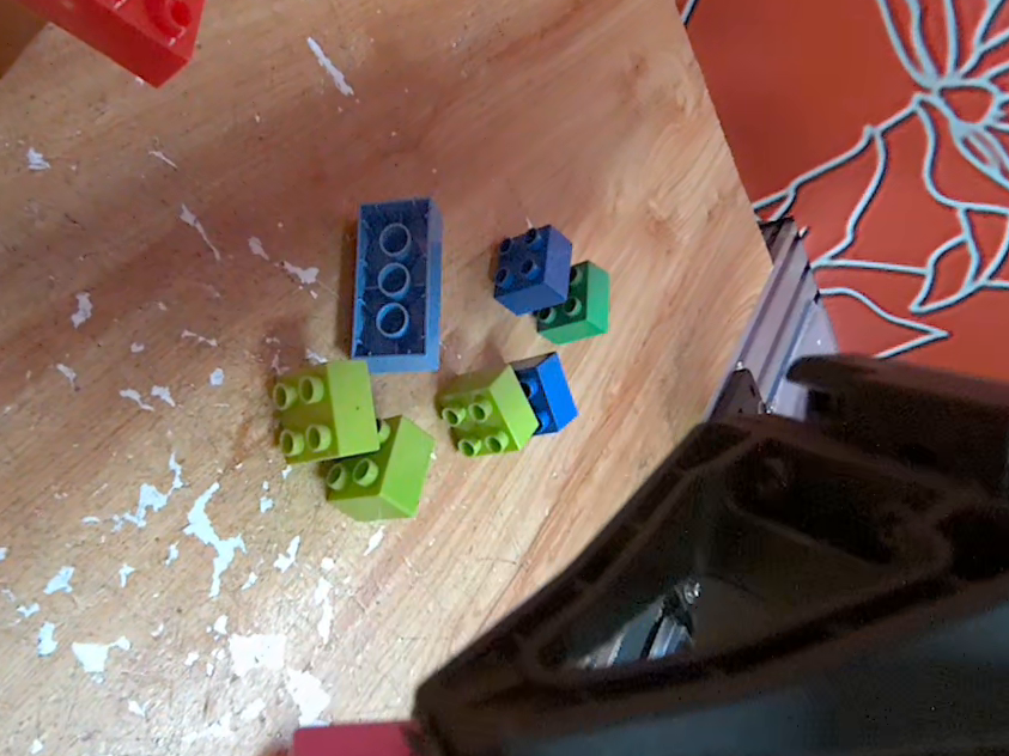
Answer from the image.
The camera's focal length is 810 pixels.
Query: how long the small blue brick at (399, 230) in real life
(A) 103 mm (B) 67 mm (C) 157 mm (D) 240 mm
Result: (B)
